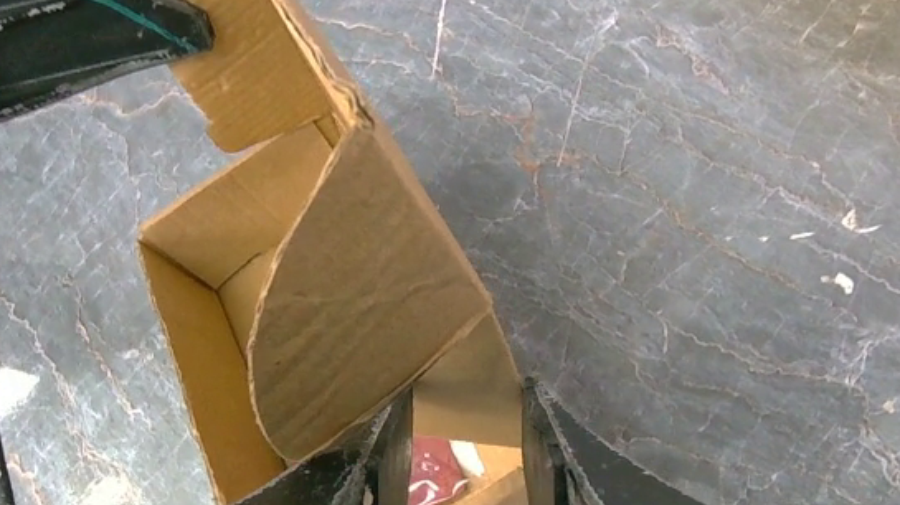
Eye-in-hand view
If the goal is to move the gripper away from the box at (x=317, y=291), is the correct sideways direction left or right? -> Right.
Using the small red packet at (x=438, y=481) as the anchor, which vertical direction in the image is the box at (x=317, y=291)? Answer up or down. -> Up.
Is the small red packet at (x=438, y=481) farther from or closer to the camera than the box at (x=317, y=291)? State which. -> Farther.
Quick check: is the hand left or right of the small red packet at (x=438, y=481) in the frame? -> Right.
